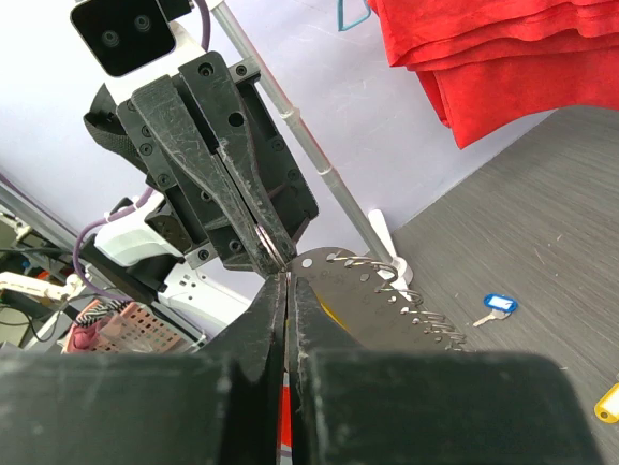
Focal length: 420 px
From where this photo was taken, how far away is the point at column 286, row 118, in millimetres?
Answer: Depth: 559 mm.
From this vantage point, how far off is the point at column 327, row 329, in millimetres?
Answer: Estimated at 95 mm.
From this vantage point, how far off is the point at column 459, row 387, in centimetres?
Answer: The point at column 459, row 387 sits about 3.4 cm away.
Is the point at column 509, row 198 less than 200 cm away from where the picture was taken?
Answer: Yes
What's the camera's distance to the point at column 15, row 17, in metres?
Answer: Close to 0.576 m.
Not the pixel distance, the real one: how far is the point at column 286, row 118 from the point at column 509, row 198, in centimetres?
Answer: About 41.8 cm, straight-line.
